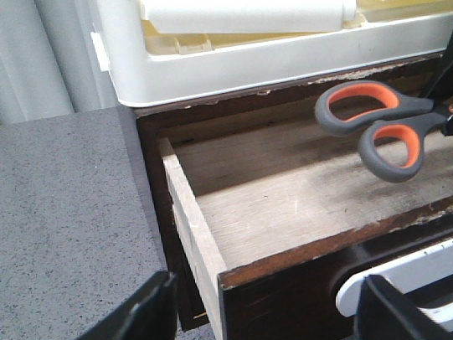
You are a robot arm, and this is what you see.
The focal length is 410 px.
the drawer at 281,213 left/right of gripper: right
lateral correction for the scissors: right: 9.0 cm
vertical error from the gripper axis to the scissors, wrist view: up: 1.8 cm
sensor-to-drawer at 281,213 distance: 29.6 cm
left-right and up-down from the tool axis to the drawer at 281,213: right: 1.2 cm, down: 5.2 cm
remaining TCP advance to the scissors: 16.2 cm
